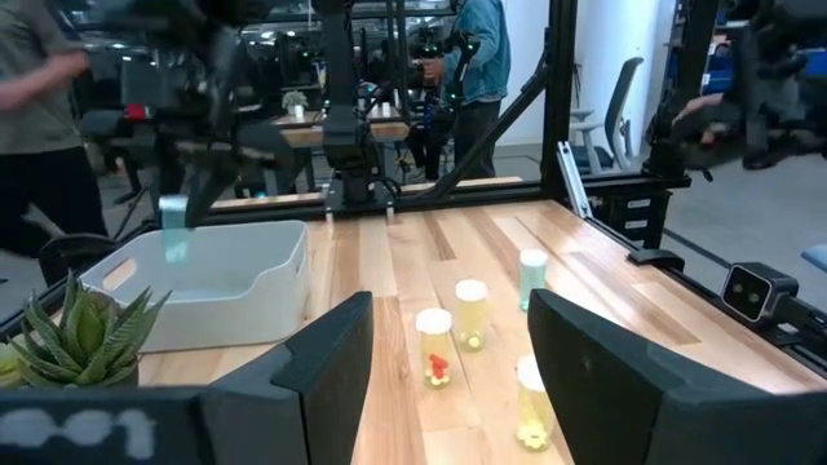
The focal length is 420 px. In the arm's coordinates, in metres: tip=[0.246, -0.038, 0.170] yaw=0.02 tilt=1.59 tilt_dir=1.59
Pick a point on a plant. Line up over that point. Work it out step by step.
Plant: at (79, 339)
Spot straight below the gripper: below the image
Error right in the image ≈ -0.241 m
Error up in the image ≈ 0.142 m
Image right, in the arm's axes = (cos(yaw), sin(yaw)) = (cos(0.02), sin(0.02)) = (1.000, 0.020)
Image up, in the arm's axes = (-sin(yaw), cos(yaw)) = (-0.020, 1.000)
Move = error right × image right + error up × image up = -0.241 × (1.000, 0.020) + 0.142 × (-0.020, 1.000) = (-0.244, 0.137) m
Target = tip + move = (0.246, -0.038) + (-0.244, 0.137) = (0.002, 0.099) m
Distance to move = √((-0.244)² + 0.137²) = 0.280 m
Lined up before moving (within 0.02 m)? 0.280 ≥ 0.02, so no
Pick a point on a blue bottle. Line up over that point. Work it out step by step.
Blue bottle: at (173, 212)
Spot straight below the gripper: below the image
Error right in the image ≈ -0.240 m
Error up in the image ≈ 0.273 m
Image right, in the arm's axes = (cos(yaw), sin(yaw)) = (cos(0.02), sin(0.02)) = (1.000, 0.020)
Image up, in the arm's axes = (-sin(yaw), cos(yaw)) = (-0.020, 1.000)
Move = error right × image right + error up × image up = -0.240 × (1.000, 0.020) + 0.273 × (-0.020, 1.000) = (-0.245, 0.268) m
Target = tip + move = (0.246, -0.038) + (-0.245, 0.268) = (0.001, 0.230) m
Distance to move = √((-0.245)² + 0.268²) = 0.363 m
Lined up before moving (within 0.02 m)? 0.363 ≥ 0.02, so no
